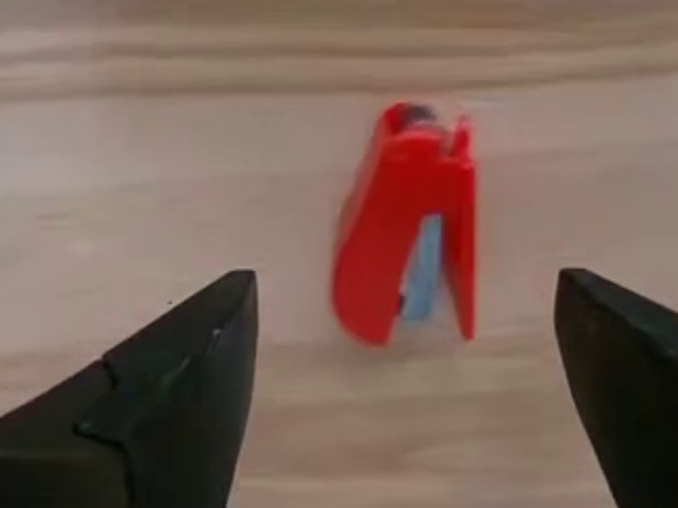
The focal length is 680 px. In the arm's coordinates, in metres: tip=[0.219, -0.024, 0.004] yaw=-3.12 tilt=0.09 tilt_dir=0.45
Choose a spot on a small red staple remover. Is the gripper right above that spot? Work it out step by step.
Small red staple remover: pixel (404, 250)
Going straight down, the gripper lands at: (416, 251)
Gap right in the picture ≈ -0.002 m
Gap up in the picture ≈ 0.000 m
Picture right, in the arm's axes = (cos(yaw), sin(yaw)) = (cos(-3.12), sin(-3.12)) = (-1.000, -0.022)
Picture up, in the arm's axes = (-sin(yaw), cos(yaw)) = (0.022, -1.000)
Move = gap right × picture right + gap up × picture up = -0.002 × (-1.000, -0.022) + 0.000 × (0.022, -1.000) = (0.002, 0.000) m
New position = tip + move = (0.219, -0.024) + (0.002, 0.000) = (0.221, -0.024) m
Distance to move = √(0.002² + 0.000²) = 0.002 m
Lined up (within 0.02 m)? 0.002 < 0.02, so yes
